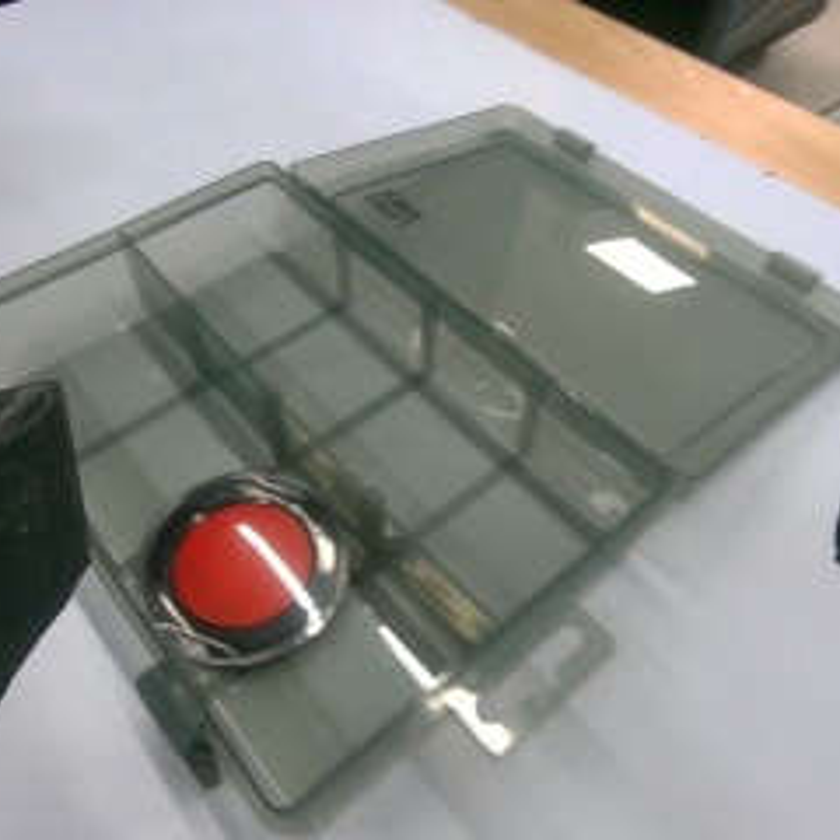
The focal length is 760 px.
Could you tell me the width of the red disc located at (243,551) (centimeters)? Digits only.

4

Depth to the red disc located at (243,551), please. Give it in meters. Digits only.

0.23

